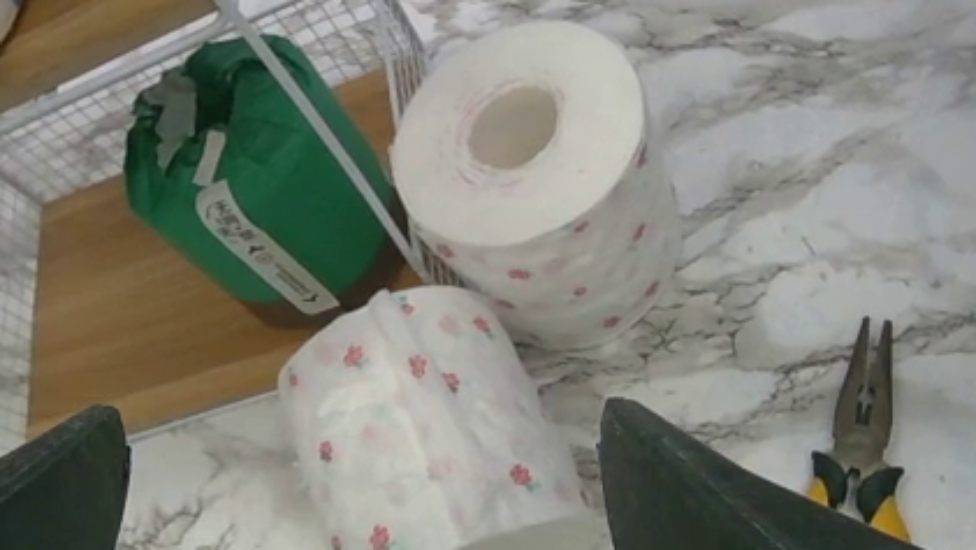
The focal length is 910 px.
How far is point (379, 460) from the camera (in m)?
0.359
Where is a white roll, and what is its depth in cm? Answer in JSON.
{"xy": [443, 481], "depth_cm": 34.4}
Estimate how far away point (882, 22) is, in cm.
46.2
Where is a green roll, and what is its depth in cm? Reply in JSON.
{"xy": [237, 184], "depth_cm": 40.6}
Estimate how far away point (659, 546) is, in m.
0.116
